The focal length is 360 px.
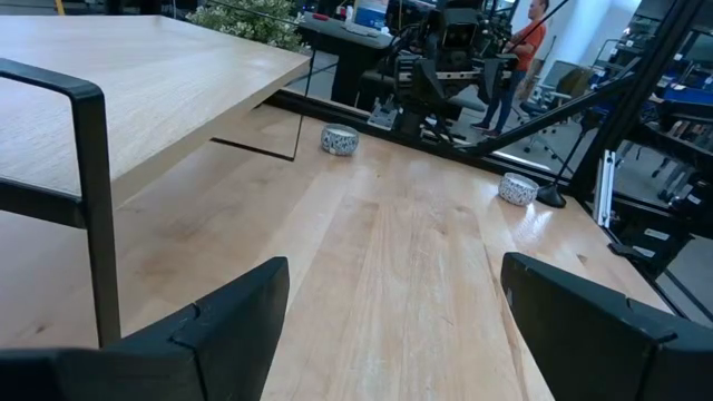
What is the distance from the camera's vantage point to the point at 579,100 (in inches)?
25.39

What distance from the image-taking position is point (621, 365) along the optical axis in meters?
0.064

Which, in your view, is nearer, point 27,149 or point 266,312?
point 266,312

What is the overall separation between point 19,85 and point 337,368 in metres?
0.234

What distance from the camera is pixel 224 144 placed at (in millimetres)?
518

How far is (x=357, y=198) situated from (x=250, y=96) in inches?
9.74

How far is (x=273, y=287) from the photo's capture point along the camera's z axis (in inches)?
3.62

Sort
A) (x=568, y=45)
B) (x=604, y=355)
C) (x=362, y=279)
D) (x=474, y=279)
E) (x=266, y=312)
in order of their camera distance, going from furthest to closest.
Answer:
1. (x=568, y=45)
2. (x=474, y=279)
3. (x=362, y=279)
4. (x=266, y=312)
5. (x=604, y=355)

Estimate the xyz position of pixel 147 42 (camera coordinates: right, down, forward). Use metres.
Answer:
(-0.179, -0.136, 0.302)

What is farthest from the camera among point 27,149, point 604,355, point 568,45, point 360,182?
point 568,45

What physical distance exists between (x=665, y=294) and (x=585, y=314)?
1.744ft

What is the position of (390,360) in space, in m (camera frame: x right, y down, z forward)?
(0.023, 0.115, 0.266)

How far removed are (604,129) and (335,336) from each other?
656 millimetres

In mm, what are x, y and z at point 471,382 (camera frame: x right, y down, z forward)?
(84, 133, 266)

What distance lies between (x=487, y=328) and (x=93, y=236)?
305mm

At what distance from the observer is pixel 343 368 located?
249 mm

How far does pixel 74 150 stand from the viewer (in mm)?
130

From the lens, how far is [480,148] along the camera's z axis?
2.324ft

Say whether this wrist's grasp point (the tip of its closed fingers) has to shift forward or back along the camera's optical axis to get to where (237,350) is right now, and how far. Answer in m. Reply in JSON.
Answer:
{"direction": "back", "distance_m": 0.036}

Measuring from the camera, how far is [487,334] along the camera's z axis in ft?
1.030

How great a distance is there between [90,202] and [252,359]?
0.241 feet

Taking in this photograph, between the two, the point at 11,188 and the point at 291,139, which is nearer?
the point at 11,188

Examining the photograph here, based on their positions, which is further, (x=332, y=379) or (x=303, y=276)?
(x=303, y=276)

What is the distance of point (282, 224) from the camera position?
38.2 cm

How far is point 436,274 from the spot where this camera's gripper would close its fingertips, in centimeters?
27.7

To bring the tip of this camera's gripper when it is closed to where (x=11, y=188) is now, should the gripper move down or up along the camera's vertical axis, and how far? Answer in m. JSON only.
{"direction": "up", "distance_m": 0.024}

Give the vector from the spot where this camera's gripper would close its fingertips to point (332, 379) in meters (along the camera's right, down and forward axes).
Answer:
(-0.028, 0.098, 0.131)
